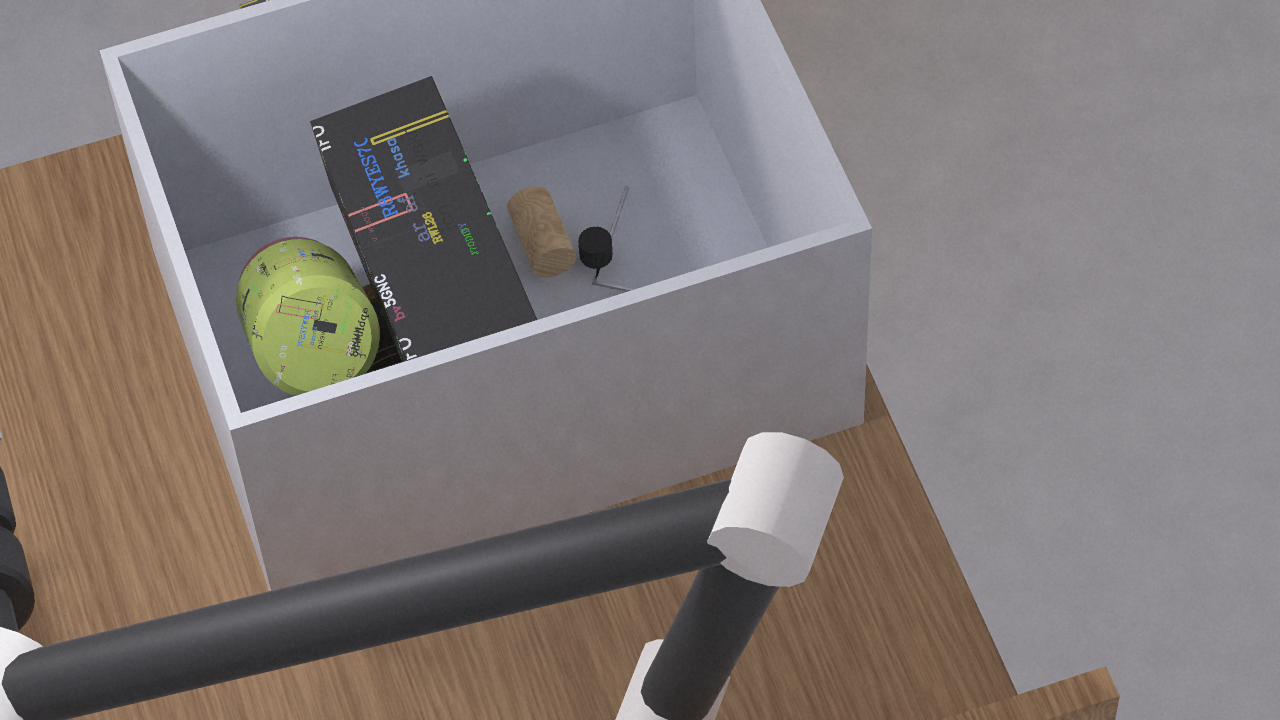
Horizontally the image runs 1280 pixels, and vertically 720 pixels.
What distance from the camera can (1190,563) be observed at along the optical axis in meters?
2.90

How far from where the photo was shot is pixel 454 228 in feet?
6.71

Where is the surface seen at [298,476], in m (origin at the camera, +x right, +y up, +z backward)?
(-0.204, -0.070, -2.002)

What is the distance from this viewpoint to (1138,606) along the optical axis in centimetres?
287.9

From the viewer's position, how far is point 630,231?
227.1 centimetres

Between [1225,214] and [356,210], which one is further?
[1225,214]

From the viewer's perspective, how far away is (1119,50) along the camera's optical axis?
3211mm

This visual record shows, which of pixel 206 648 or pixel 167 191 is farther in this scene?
pixel 167 191

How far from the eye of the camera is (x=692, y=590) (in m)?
1.82

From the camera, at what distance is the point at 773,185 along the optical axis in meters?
2.18

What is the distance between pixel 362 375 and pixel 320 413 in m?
0.03

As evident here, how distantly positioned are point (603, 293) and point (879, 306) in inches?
33.46

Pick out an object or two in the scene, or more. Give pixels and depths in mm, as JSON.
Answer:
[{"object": "hex key", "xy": [611, 233], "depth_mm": 2268}, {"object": "cylinder", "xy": [541, 231], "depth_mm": 2236}]

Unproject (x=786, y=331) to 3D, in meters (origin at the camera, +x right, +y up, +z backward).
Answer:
(0.090, 0.018, -2.061)

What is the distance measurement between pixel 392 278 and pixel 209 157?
0.23 m

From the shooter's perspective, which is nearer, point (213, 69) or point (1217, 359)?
point (213, 69)

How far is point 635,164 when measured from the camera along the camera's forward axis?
90.63 inches

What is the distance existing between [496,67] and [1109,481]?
93.1cm
